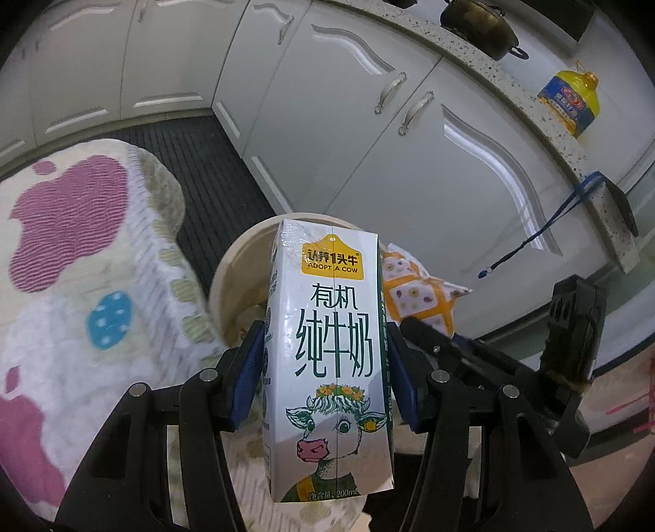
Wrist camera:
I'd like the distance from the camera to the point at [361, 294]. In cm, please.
10.5cm
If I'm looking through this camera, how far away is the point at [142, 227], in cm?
13.7cm
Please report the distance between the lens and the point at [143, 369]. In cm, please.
10.0cm
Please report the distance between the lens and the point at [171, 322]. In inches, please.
4.8in
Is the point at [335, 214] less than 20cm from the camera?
nope
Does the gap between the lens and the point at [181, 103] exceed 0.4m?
yep
